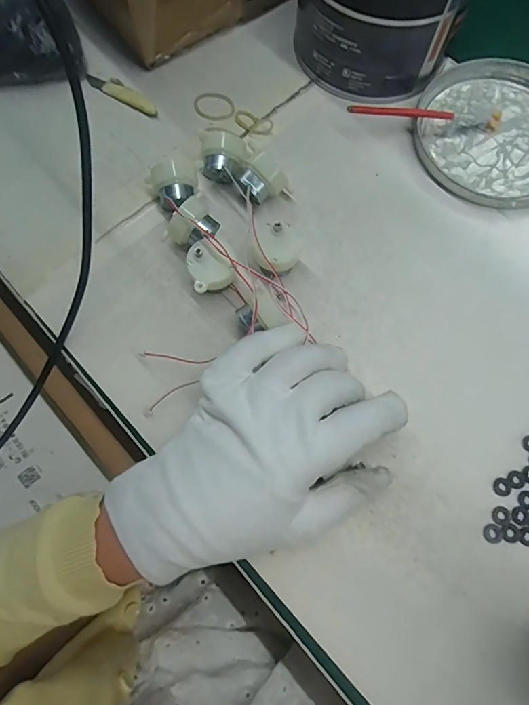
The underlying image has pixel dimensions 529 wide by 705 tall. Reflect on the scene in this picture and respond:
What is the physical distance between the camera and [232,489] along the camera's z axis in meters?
0.21

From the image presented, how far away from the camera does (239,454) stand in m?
0.21

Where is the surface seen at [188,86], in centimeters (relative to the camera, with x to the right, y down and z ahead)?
(-6.2, -21.7, 34.2)

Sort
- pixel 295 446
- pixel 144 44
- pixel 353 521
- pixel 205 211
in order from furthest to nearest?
pixel 144 44, pixel 205 211, pixel 353 521, pixel 295 446

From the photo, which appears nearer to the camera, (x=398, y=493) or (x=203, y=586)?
(x=398, y=493)

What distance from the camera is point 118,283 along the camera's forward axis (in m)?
0.29

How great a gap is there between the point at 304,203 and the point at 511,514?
245 millimetres

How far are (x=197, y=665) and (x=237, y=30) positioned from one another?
52.0 cm

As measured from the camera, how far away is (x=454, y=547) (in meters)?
0.24

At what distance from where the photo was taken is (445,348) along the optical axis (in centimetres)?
28.1

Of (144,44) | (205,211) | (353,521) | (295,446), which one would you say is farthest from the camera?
(144,44)

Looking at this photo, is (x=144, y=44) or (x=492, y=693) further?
(x=144, y=44)

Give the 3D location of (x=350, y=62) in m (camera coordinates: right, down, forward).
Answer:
(0.065, -0.218, 0.315)

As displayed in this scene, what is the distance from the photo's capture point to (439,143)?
32.8 cm

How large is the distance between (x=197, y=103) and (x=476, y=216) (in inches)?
9.20

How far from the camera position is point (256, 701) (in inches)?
12.25

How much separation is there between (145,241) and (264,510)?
7.95 inches

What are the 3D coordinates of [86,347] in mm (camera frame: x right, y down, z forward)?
(-119, -3, 280)

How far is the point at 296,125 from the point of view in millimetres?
331

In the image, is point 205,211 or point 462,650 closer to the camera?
point 462,650

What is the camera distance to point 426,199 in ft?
1.01

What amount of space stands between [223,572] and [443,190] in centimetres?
36.7

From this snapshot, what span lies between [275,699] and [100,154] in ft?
1.43
